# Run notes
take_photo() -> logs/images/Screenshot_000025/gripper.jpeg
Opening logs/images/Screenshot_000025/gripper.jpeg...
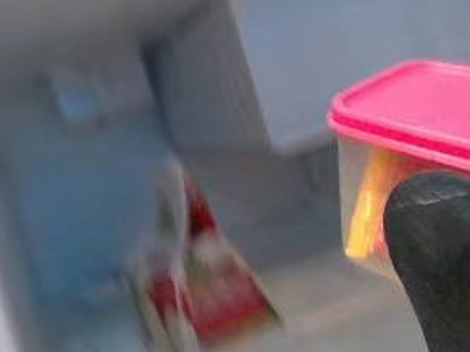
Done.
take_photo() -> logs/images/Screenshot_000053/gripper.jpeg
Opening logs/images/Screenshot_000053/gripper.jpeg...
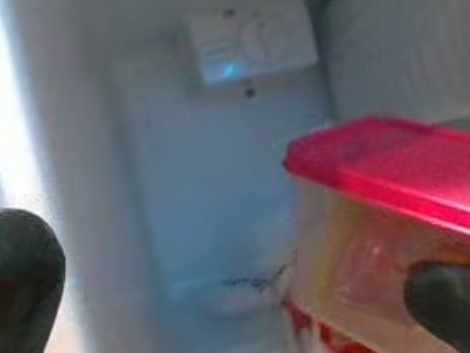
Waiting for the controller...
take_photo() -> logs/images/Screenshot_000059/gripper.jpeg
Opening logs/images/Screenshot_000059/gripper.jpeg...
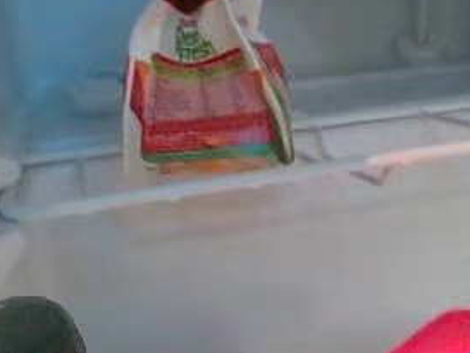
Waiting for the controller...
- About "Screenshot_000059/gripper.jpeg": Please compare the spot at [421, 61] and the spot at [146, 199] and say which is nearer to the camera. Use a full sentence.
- The spot at [421, 61] and the spot at [146, 199] differ in depth, and the closer of them is the spot at [146, 199].
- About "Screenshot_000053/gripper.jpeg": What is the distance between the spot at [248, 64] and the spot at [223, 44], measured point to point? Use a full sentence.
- The segment joining the spot at [248, 64] and the spot at [223, 44] has a length of 2.1 centimetres.
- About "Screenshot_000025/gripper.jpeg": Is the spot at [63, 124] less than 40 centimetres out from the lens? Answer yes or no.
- No.
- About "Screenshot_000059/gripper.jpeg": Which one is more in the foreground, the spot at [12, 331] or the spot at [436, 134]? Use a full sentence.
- Measured from the camera, the closer of the spot at [12, 331] and the spot at [436, 134] is the spot at [12, 331].
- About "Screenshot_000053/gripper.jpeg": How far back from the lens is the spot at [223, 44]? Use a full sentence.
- From the lens, the spot at [223, 44] is about 45.2 centimetres away.
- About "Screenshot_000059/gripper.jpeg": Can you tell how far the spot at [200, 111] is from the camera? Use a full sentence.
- The spot at [200, 111] has a depth from the camera of 27.3 centimetres.
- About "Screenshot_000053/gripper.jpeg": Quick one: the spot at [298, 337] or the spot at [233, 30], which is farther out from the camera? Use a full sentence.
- Of the spot at [233, 30] and the spot at [298, 337], the one sitting further away is the spot at [233, 30].
